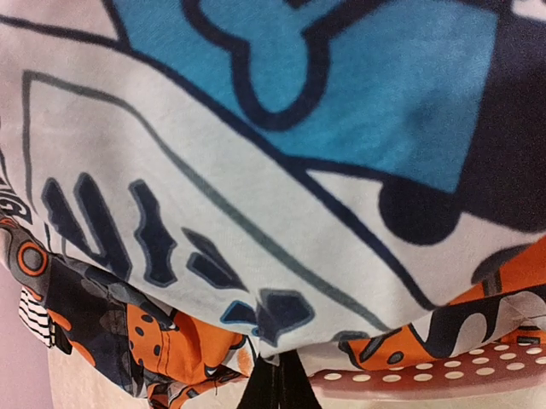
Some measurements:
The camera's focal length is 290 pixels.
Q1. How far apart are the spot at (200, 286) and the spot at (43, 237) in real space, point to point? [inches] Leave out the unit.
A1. 3.0

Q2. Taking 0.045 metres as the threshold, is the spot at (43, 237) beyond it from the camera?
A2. Yes

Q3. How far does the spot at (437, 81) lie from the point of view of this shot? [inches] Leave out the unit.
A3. 1.1

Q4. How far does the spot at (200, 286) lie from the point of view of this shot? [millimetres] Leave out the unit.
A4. 71

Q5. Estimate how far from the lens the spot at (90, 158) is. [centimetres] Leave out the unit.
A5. 5.1

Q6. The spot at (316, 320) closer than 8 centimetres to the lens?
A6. Yes

